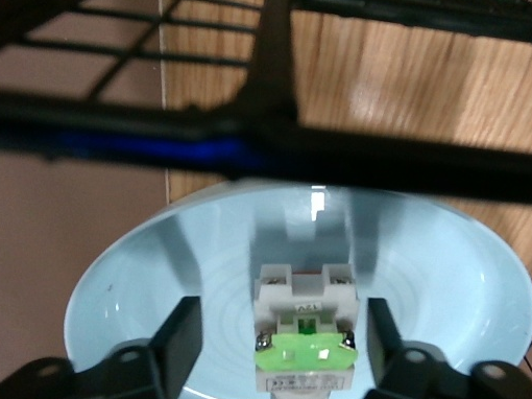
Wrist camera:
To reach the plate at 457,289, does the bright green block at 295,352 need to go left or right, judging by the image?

right

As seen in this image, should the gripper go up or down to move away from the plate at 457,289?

down

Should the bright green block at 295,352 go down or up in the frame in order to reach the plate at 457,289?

up

